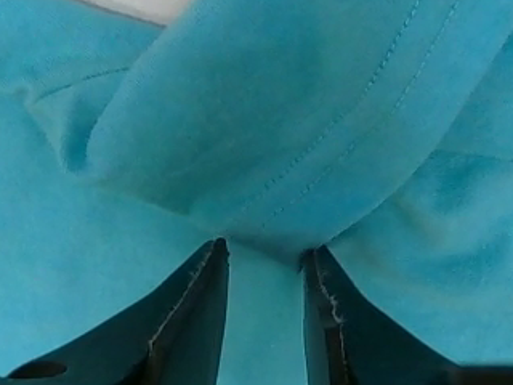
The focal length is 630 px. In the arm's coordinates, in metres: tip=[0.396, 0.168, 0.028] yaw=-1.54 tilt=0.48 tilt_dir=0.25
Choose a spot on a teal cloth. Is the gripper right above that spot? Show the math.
Teal cloth: at (488, 58)
Where the gripper would land: (269, 239)
Offset right in the image: about 0.046 m
Offset up in the image: about 0.048 m
Image right, in the arm's axes = (cos(yaw), sin(yaw)) = (cos(-1.54), sin(-1.54)) = (0.031, -1.000)
Image up, in the arm's axes = (-sin(yaw), cos(yaw)) = (1.000, 0.031)
Move = offset right * image right + offset up * image up = 0.046 * (0.031, -1.000) + 0.048 * (1.000, 0.031) = (0.049, -0.045) m
Goal = tip + move = (0.396, 0.168) + (0.049, -0.045) = (0.445, 0.123) m
Length of the move = sqrt(0.049^2 + (-0.045)^2) = 0.067 m
Lined up (within 0.02 m)? 0.067 >= 0.02, so no
